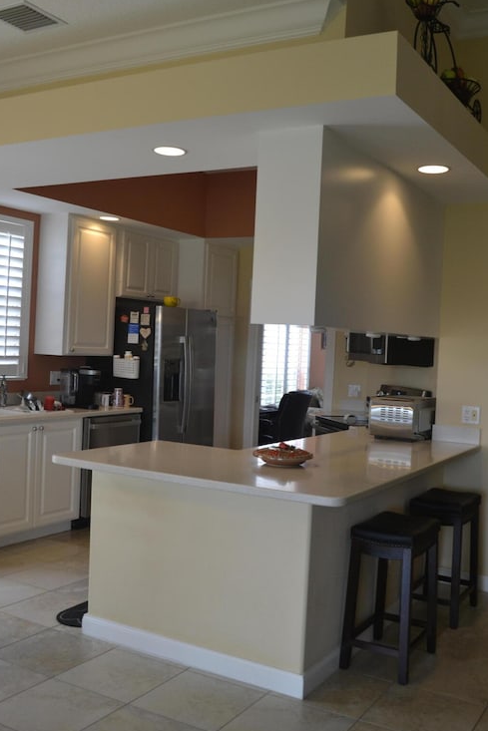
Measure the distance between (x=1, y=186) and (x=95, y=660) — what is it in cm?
290

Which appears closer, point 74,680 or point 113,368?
point 74,680

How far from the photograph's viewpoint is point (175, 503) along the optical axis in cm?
344

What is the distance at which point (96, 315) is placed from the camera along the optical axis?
6.01 m

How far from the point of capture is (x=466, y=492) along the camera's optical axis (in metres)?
4.46

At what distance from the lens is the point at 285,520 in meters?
3.18

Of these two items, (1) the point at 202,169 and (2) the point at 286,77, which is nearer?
(2) the point at 286,77

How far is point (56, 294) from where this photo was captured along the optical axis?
18.9ft

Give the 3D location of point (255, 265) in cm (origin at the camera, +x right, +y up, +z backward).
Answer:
(5, 44, -341)

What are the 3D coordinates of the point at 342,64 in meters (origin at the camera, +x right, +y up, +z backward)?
(0.37, 1.14, -2.88)

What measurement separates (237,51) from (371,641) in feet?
8.95

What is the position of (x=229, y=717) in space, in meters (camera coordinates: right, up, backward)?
(-0.05, -1.30, -2.92)

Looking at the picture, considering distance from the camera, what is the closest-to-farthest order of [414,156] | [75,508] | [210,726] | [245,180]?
[210,726] < [414,156] < [75,508] < [245,180]

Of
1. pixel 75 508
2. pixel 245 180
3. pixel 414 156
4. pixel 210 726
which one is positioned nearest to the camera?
pixel 210 726

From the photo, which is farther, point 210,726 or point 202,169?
point 202,169

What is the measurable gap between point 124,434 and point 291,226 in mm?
3043

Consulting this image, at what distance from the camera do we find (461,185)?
415 cm

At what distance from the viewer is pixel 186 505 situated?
11.2 feet

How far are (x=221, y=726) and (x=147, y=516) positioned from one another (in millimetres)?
992

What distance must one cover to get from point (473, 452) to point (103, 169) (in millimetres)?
2622

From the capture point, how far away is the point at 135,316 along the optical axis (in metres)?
6.13

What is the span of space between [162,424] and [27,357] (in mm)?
1146

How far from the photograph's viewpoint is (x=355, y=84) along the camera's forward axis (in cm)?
285
